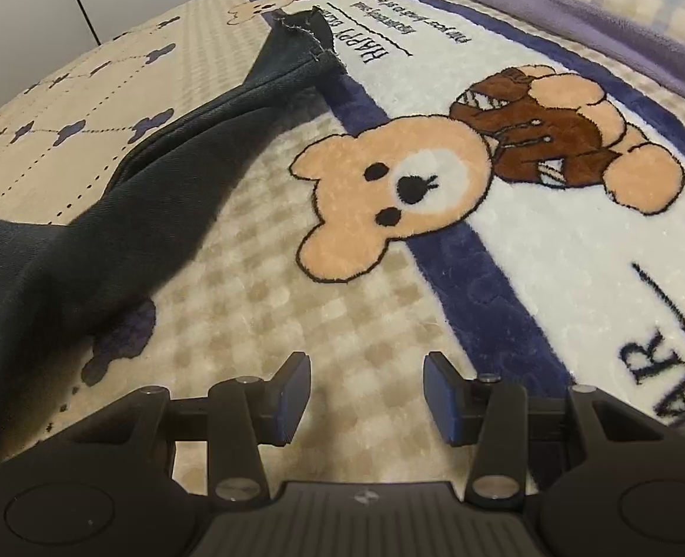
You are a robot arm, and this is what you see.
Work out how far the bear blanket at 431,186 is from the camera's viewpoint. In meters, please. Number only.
0.241

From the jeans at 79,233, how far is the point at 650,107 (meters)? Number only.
0.382

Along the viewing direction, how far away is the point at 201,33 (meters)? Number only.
0.626

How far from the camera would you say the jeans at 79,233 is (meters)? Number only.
0.223

